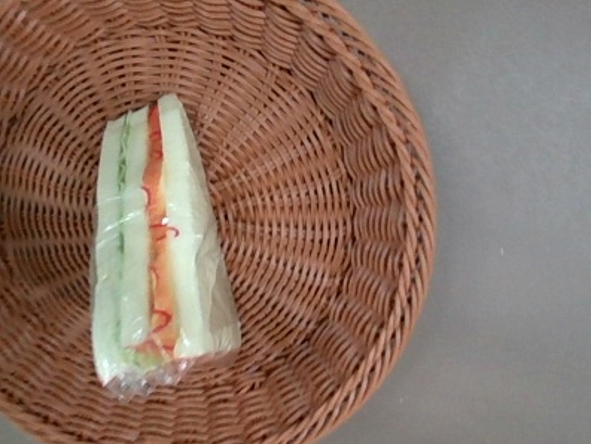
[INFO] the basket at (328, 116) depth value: 33.5 cm.
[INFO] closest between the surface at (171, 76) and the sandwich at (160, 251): The sandwich at (160, 251).
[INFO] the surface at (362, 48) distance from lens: 28.3 cm.
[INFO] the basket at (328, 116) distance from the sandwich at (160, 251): 13.1 cm.
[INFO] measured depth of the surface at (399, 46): 33.4 cm.
